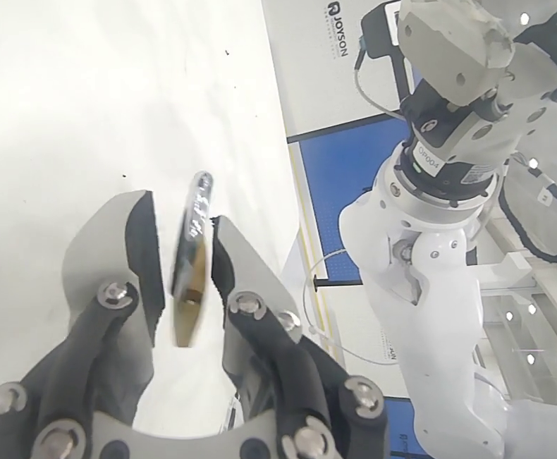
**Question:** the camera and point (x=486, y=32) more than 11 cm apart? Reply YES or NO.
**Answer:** YES

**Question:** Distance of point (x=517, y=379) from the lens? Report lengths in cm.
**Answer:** 463.9

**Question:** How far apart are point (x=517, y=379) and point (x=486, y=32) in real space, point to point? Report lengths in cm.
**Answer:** 562.5

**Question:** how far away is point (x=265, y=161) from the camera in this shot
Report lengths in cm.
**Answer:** 48.9

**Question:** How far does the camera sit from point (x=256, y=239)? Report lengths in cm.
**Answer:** 41.6

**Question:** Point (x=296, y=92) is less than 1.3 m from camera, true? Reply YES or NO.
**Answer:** NO

